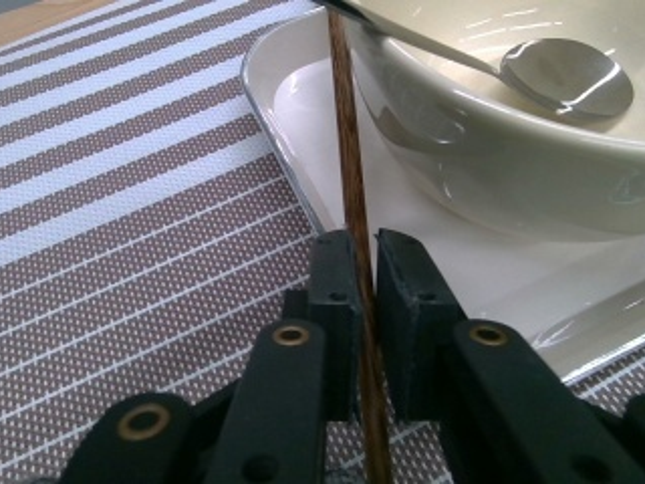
[request] 20 centimeters — is the spot at column 59, row 194 closer than that to the camera?
[reply] Yes.
[request] Depth of the spot at column 440, row 144 from the viewer? Report lengths in centimeters. Digits only.
[reply] 8.9
[request] How far is the spot at column 337, row 315 from me, looking through this camera? Report lengths in centimeters. Digits only.
[reply] 7.5
[request] Is the spot at column 434, row 109 at a shallower depth than the spot at column 263, row 25?
[reply] Yes.
[request] farther from camera: the spot at column 639, row 124 or the spot at column 55, row 462?
[reply] spot at column 639, row 124
[request] Report the point-to-point distance between the spot at column 639, row 124 and the spot at column 59, row 194. Report lengths in centimeters. Digits only.
[reply] 19.7
